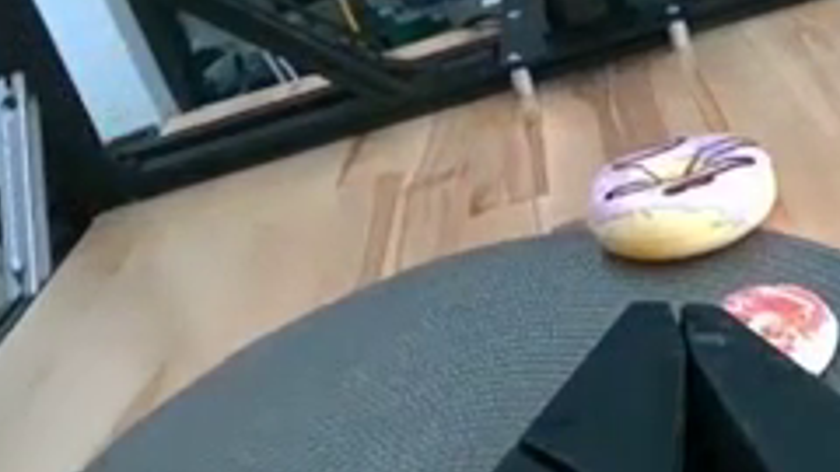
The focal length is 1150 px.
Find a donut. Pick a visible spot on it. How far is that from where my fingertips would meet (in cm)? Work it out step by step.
Where the fingertips would meet: at (691, 349), depth: about 10.9 cm
Donut: at (687, 190), depth: about 47.3 cm
Forward = object depth - fingertip depth = 47.3 - 10.9 = 36.4 cm
Right of the fingertips: about 3.4 cm
Down from the fingertips: about -0.4 cm
Total distance = sqrt(forward^2 + right^2 + down^2) = sqrt(36.4^2 + 3.4^2 + (-0.4)^2) = 36.6 cm
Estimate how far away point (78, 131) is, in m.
0.759
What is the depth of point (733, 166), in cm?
47.7
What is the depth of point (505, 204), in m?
0.591
